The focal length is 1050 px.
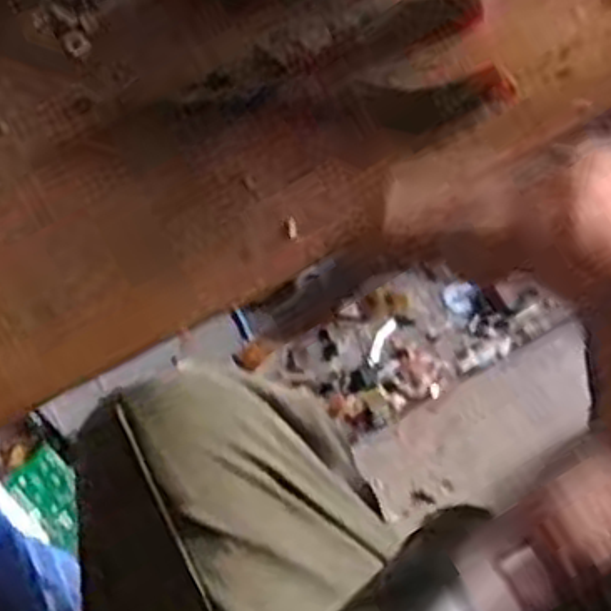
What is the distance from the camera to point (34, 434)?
111.1 cm

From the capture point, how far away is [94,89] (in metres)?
0.411

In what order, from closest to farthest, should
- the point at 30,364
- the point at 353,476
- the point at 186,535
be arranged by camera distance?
1. the point at 30,364
2. the point at 186,535
3. the point at 353,476

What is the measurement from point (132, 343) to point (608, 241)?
203 mm

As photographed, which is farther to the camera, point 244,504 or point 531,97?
point 244,504

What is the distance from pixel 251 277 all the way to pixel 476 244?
14.9 centimetres

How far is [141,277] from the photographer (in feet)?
1.299

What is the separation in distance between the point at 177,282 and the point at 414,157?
0.104 metres

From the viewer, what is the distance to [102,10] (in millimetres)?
420

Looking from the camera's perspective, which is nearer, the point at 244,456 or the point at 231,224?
the point at 231,224

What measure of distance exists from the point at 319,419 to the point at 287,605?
14.7 cm

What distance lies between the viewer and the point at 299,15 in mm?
410

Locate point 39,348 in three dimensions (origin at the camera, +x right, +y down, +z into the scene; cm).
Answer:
(-9.9, 1.6, 38.9)

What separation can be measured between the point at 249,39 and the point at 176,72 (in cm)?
3.2

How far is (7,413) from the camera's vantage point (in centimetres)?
38.8

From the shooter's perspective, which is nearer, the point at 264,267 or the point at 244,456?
the point at 264,267

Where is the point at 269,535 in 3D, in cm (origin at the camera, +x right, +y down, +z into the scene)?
(-1.8, 11.4, 53.4)

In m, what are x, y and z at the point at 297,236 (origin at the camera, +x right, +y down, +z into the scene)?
(-0.003, -0.026, 0.397)

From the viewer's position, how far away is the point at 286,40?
40.9 centimetres

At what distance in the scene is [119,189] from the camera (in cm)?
40.1

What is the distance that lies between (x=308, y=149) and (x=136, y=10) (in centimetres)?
9.3

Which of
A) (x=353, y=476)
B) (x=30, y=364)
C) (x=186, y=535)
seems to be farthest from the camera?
(x=353, y=476)

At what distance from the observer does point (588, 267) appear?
24.9 centimetres
